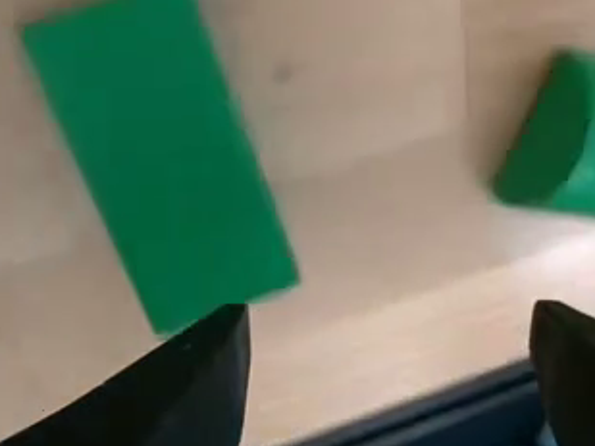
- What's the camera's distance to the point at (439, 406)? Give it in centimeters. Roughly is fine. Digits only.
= 21
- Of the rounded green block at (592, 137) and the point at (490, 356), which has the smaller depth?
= rounded green block at (592, 137)
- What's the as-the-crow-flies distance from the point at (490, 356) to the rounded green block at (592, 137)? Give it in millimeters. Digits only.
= 94
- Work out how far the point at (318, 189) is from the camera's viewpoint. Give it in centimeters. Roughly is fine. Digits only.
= 15
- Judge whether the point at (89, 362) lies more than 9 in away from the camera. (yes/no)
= no
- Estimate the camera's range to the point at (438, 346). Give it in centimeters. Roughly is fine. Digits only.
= 19
